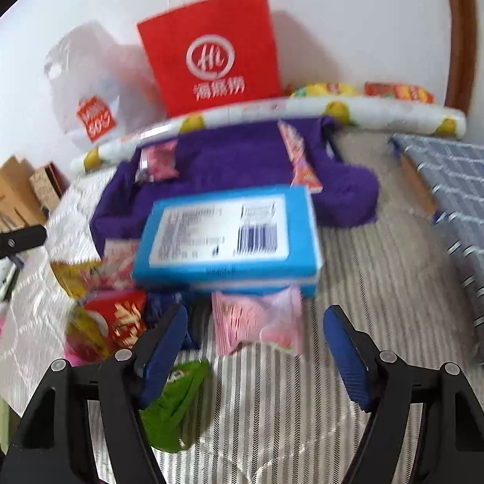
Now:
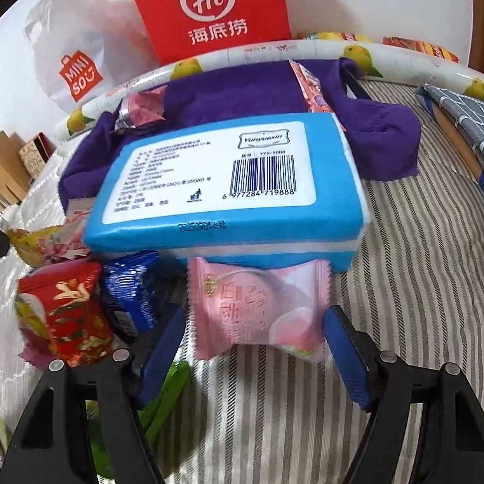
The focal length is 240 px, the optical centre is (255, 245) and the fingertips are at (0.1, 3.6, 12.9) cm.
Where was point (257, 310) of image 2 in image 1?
[254, 321]
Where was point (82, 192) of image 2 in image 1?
[112, 234]
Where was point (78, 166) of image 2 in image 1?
[106, 211]
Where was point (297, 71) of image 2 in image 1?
[284, 134]
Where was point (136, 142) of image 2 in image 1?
[163, 201]
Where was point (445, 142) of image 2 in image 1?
[407, 186]
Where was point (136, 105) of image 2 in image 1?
[154, 160]
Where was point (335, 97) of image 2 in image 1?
[315, 154]
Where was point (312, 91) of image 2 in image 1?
[296, 155]
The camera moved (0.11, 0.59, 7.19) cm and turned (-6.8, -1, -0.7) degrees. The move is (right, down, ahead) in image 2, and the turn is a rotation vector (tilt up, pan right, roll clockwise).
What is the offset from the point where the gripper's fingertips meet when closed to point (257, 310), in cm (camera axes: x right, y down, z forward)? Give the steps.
Same point in image 1: (254, 321)
Lens distortion: too large to triangulate
Estimated depth ≈ 11.3 cm
Right of the camera = (x - centre x) * depth / focal length = (257 - 255) * 11.3 / 240 = 0.1 cm
Down from the camera = (y - centre y) * depth / focal length = (310 - 245) * 11.3 / 240 = 3.1 cm
From the fingertips = (right, down, depth) - fingertips = (0.1, 3.1, 11.3) - (0.1, 3.6, 12.9) = (0.0, -0.5, -1.6) cm
Between the fingers? yes
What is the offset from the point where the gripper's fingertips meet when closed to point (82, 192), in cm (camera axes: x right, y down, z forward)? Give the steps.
Same point in image 1: (112, 234)
Lens distortion: too large to triangulate
Estimated depth ≈ 18.9 cm
Right of the camera ≈ -17.3 cm
Down from the camera ≈ -5.3 cm
From the fingertips = (right, down, depth) - fingertips = (-17.3, -5.3, 18.9) - (0.1, 3.6, 12.9) = (-17.4, -8.9, 6.0) cm
Between the fingers? no
